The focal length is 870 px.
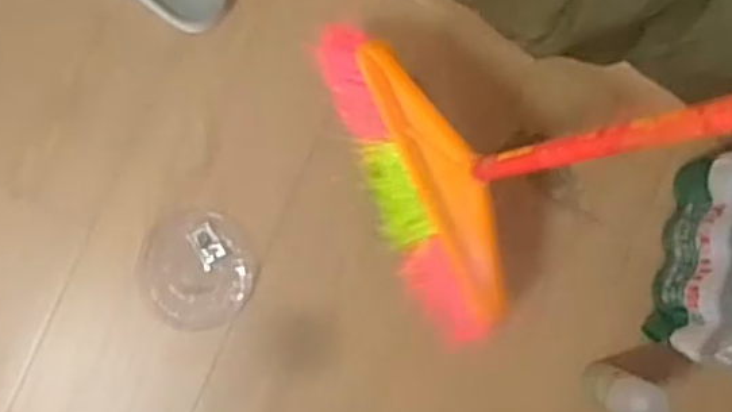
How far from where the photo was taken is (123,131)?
3.680 feet

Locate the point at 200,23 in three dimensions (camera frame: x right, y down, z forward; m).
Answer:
(-0.210, -0.232, 1.115)

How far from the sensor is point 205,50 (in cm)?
111.7

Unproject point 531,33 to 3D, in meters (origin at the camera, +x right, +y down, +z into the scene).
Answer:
(0.162, -0.169, 0.851)

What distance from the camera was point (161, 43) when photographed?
1.112 meters

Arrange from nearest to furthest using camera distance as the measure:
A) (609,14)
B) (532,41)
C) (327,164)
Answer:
(609,14) → (532,41) → (327,164)

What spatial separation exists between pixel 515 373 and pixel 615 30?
1.617 ft

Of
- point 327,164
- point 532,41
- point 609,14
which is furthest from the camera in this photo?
point 327,164

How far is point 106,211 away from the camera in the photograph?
112.7 centimetres

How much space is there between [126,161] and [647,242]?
0.673 m

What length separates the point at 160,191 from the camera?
1123 mm

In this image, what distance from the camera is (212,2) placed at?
1.112 m

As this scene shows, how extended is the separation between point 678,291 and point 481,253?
0.863 ft

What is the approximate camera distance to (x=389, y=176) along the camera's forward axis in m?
0.961

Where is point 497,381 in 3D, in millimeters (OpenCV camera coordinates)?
(169, 224, 1112)

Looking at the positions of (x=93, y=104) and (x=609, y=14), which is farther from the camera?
(x=93, y=104)

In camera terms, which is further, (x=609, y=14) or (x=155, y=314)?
(x=155, y=314)

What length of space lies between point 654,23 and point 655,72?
0.226 ft

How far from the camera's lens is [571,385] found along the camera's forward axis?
1118 mm

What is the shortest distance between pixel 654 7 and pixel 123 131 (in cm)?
67.5

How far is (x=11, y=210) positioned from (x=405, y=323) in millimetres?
529

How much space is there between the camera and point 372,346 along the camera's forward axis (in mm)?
1116
